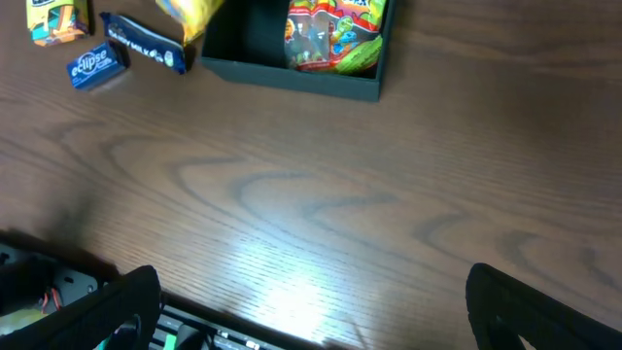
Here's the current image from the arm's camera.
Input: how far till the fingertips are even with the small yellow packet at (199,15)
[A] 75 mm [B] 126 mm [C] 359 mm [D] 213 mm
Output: C
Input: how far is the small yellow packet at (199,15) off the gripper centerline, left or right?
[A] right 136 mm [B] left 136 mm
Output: B
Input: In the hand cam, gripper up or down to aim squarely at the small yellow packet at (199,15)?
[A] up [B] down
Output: A
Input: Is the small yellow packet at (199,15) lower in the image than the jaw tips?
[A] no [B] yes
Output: A
